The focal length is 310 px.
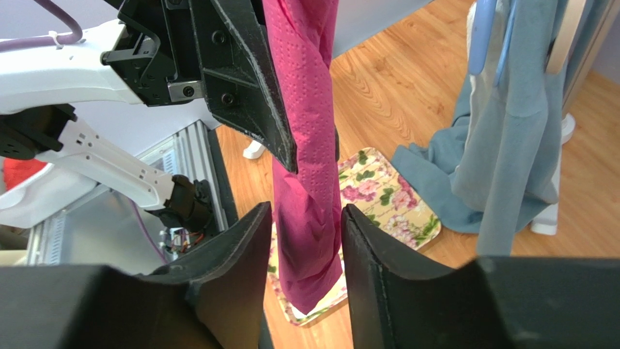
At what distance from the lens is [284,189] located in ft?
0.42

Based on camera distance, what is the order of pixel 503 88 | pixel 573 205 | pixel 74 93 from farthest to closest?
pixel 573 205 > pixel 74 93 > pixel 503 88

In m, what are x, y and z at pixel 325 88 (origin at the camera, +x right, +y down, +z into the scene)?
(0.007, -0.031, 0.112)

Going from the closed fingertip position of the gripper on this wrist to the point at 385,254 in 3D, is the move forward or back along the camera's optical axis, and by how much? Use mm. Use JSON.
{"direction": "back", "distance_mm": 65}

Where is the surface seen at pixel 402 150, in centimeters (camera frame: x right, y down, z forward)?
(17.5, -4.3, 56.6)

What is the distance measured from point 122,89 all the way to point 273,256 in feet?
1.32

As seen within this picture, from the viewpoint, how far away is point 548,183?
332 mm

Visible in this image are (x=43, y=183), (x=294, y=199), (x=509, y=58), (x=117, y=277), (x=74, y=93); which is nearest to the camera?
(x=117, y=277)

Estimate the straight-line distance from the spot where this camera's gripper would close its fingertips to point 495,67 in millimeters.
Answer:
189

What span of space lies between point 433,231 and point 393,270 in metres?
0.48

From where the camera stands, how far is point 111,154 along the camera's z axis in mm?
466

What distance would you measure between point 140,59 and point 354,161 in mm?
442

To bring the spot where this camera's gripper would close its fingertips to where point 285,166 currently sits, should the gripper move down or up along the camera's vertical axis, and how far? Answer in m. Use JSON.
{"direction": "up", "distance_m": 0.020}

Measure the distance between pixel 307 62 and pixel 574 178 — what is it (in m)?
0.55

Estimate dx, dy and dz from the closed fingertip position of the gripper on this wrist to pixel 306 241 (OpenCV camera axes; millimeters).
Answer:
(1, 13, -13)

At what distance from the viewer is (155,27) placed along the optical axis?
0.773 ft

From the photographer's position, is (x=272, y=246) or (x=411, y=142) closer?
(x=411, y=142)

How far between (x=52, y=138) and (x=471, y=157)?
502 mm

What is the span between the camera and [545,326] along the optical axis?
0.03m

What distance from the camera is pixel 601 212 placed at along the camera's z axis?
0.44 meters

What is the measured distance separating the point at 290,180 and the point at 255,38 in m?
0.06

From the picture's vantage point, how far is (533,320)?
30mm

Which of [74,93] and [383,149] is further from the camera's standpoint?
[383,149]

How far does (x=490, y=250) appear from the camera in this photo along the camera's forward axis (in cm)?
32.1

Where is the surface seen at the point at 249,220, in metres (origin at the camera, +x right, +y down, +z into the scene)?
(-0.022, 0.018, 0.120)

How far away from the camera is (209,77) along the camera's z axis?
162 mm

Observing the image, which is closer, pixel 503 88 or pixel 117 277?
pixel 117 277
